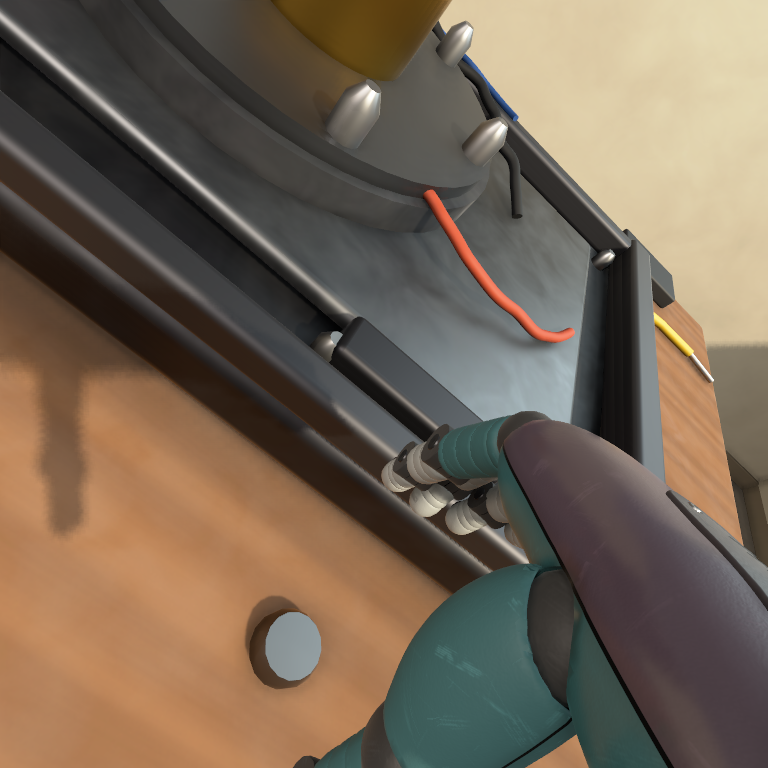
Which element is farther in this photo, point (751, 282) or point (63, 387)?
point (751, 282)

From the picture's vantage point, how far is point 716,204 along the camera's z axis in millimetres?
2098

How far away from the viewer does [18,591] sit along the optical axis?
241 mm

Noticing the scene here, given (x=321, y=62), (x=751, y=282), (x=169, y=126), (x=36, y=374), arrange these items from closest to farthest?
(x=36, y=374) → (x=169, y=126) → (x=321, y=62) → (x=751, y=282)

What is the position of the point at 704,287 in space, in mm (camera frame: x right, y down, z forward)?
(1401, -422, 2312)

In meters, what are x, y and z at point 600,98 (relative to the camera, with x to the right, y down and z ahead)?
(0.820, -1.082, 2.005)

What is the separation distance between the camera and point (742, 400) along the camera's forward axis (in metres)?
2.587

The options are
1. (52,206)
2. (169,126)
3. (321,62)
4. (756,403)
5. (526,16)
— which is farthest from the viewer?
(756,403)

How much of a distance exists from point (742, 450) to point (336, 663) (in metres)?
3.108

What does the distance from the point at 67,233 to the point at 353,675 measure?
29.3 cm

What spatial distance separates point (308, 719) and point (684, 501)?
264 mm

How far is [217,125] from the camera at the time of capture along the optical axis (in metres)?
0.341

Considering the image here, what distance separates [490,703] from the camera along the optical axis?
0.289ft

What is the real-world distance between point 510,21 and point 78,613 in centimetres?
231.0

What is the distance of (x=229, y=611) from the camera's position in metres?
0.290

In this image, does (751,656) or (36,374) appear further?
(36,374)

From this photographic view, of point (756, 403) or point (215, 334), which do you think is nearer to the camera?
point (215, 334)

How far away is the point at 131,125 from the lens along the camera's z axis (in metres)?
0.317

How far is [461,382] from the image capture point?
15.19 inches

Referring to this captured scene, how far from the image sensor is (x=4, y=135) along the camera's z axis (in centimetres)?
25.1

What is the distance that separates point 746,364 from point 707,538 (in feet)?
9.473

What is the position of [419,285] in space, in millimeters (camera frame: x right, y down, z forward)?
(28, -77, 414)

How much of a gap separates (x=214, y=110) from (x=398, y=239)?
161 mm
